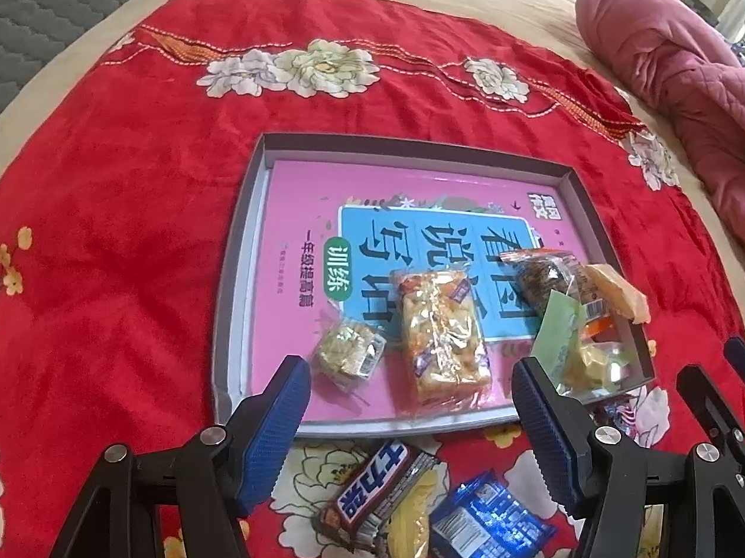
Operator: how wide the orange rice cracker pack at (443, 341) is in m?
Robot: 0.047 m
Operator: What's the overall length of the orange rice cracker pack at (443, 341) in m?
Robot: 0.081 m
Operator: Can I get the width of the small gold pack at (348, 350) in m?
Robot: 0.034 m
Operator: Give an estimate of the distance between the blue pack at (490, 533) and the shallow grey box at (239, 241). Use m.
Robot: 0.242 m
